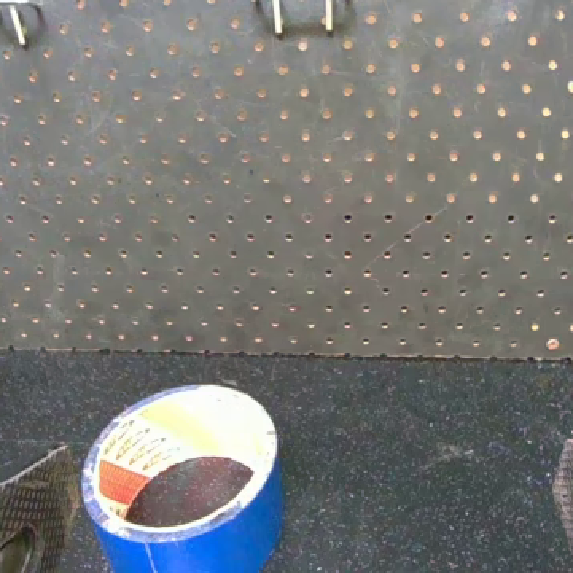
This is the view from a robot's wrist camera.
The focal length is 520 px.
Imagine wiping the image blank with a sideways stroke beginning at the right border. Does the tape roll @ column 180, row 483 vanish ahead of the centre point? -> No.
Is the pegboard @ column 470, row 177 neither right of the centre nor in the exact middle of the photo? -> No.
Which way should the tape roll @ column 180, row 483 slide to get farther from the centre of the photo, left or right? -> Left.
